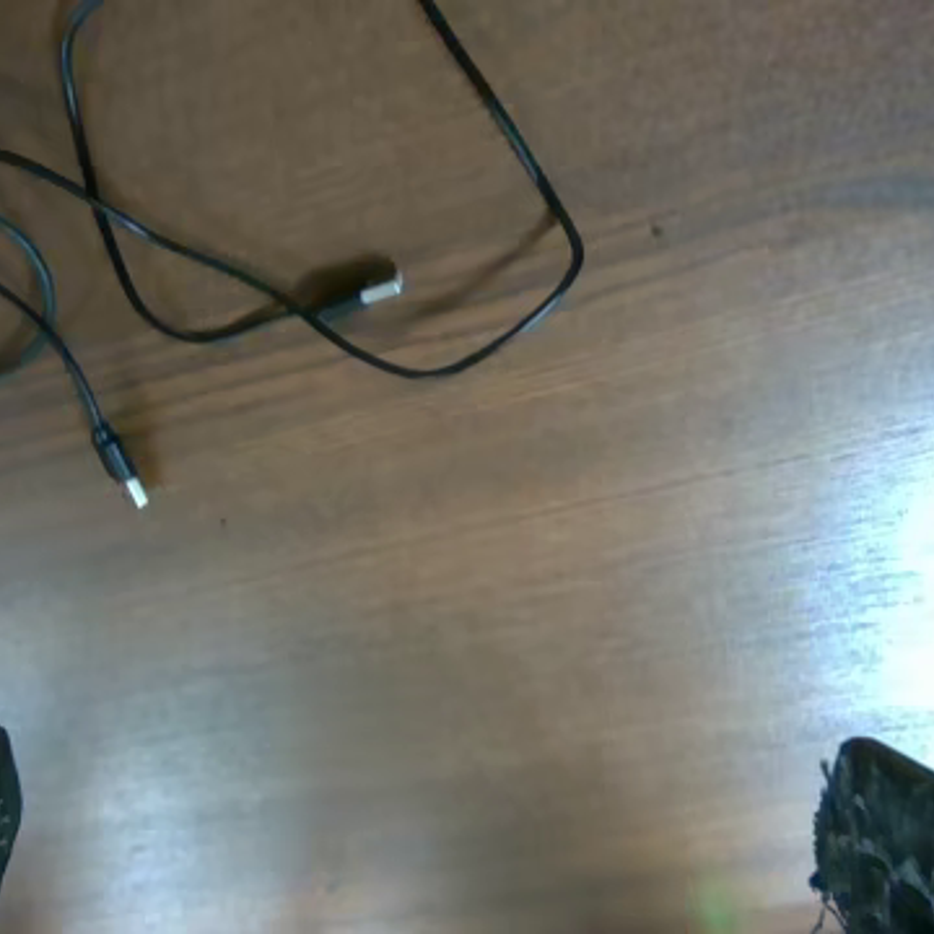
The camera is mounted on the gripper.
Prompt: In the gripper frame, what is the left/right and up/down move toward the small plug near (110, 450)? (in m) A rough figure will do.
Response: 0.12 metres left, then 0.06 metres down.

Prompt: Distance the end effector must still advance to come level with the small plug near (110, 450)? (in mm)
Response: Around 225 millimetres.

